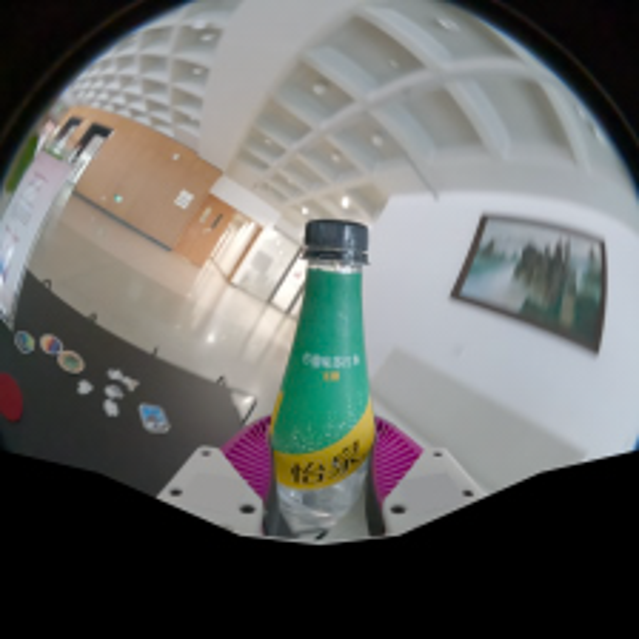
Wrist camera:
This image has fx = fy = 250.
1. Is distance camera to the surface at (x=352, y=178) smaller than 8 m?
yes
2. How far back from the lens is the surface at (x=138, y=300)? Give it in m.
1.99 m
3. Need the closer of the surface at (x=183, y=452) and the surface at (x=526, y=375) to the camera.
the surface at (x=183, y=452)
4. Where along the depth axis is the surface at (x=186, y=449), counting from the camera? Give it in m.
0.32 m
5. I'd like to know the distance between the surface at (x=526, y=375) and the surface at (x=183, y=452). Give it in m.
2.02 m
6. Along the viewing direction, how far away is the surface at (x=164, y=446)? Give it in m.
0.29 m
7. Depth to the surface at (x=183, y=129), please. Give it in m.
4.14 m
